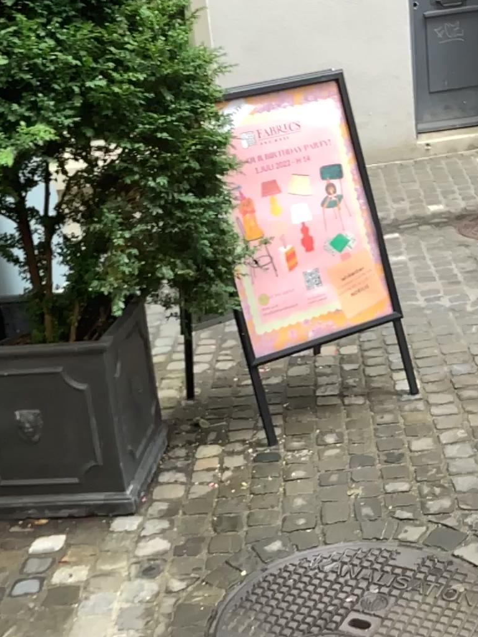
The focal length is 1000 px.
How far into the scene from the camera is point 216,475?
10.2 ft

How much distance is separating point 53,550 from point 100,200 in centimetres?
103

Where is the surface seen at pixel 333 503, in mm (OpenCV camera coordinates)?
(275, 537, 2861)

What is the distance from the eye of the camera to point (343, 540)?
2668 millimetres

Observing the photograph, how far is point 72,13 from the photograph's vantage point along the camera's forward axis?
2.67m

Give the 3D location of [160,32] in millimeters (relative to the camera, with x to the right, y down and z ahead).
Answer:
(-211, -779, 2747)

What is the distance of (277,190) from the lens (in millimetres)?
3345

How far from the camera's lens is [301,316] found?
10.9 ft

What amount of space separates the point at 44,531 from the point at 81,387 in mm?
444

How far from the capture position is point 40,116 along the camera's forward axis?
254 centimetres

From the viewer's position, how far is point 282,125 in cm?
338

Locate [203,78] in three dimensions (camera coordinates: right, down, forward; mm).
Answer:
(-100, -677, 2845)

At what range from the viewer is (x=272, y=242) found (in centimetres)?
333

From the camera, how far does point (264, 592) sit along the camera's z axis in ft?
8.19
